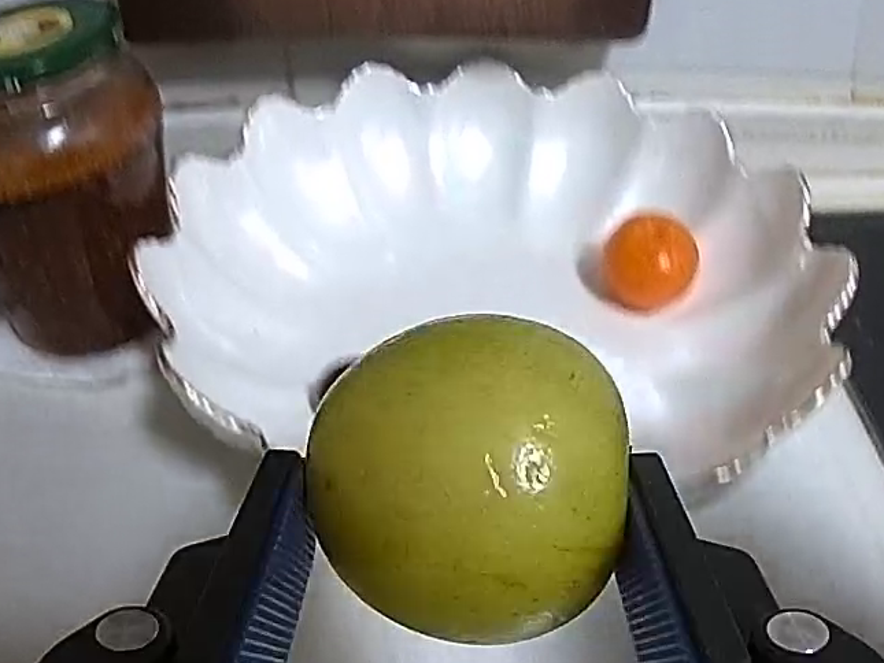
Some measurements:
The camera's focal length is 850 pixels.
To set a cup down right next to the jar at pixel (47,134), which side of the image should it go on, right or left?
=> left
With a gradient filter shading the upper part of the frame, which of the yellow-green round fruit at pixel (466,480) or the orange fruit at pixel (648,263) receives heavier shading?
=> the orange fruit
Turn the picture upside down. Is the jar now to the left or right of the orange fruit at pixel (648,263)?
=> right
Moving a pointer rightward across the image, is the orange fruit at pixel (648,263) reached after the yellow-green round fruit at pixel (466,480)?
=> yes
If an opening were sized for the yellow-green round fruit at pixel (466,480) but the jar needed to pass through, would it be too narrow or too wide?
=> too narrow
When rendering a z-buffer whose values increase with distance from the camera, which has the smaller value, the yellow-green round fruit at pixel (466,480) or the orange fruit at pixel (648,263)?
=> the yellow-green round fruit
